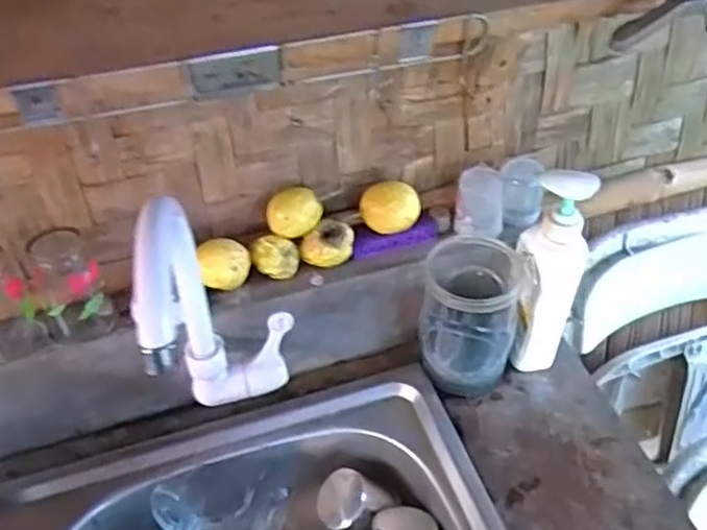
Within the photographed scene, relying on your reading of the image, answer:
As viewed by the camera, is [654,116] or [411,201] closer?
[411,201]

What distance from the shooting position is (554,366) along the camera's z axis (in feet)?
2.56

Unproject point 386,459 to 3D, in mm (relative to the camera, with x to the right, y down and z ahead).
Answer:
(35, 208, 752)

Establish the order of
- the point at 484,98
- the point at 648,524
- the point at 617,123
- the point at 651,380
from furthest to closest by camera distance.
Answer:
1. the point at 651,380
2. the point at 617,123
3. the point at 484,98
4. the point at 648,524

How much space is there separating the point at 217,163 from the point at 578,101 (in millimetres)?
413

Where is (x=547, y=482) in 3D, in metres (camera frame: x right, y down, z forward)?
(0.190, 0.213, 0.687)

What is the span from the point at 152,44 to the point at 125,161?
9.05 inches

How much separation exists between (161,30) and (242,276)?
296 millimetres

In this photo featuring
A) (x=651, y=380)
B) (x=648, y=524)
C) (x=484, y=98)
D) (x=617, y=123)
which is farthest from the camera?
(x=651, y=380)

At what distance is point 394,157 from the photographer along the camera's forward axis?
75.7cm

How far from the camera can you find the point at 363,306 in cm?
76.5

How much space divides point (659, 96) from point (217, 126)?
1.718ft

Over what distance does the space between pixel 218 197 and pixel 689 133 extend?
1.921ft

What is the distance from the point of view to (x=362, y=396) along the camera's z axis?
75.5 centimetres

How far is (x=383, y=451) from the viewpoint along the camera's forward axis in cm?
75.3

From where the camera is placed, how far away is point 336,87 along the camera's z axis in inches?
27.55

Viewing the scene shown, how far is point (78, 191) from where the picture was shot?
0.68 metres

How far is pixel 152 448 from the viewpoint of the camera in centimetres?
74.3

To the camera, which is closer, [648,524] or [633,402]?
[648,524]

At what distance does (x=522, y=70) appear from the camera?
0.75 m

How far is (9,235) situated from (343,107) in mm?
351

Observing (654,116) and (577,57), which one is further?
(654,116)

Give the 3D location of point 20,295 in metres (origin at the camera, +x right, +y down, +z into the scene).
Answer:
(-0.314, 0.029, 0.662)
